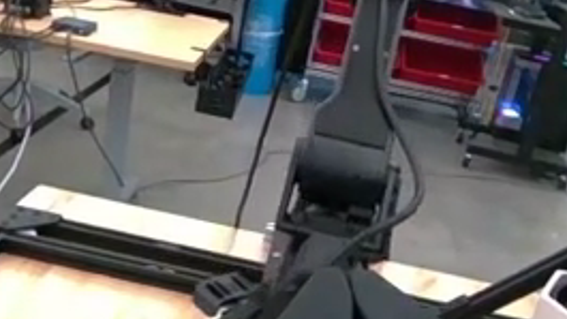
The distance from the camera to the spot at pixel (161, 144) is 350 cm.
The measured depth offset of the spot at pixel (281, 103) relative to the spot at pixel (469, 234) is 140 cm.
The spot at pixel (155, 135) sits 361 cm from the camera.
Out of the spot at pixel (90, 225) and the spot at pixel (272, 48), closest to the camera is the spot at pixel (90, 225).
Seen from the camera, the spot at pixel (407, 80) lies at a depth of 468 cm.
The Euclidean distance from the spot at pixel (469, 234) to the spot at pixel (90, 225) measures 255 cm.
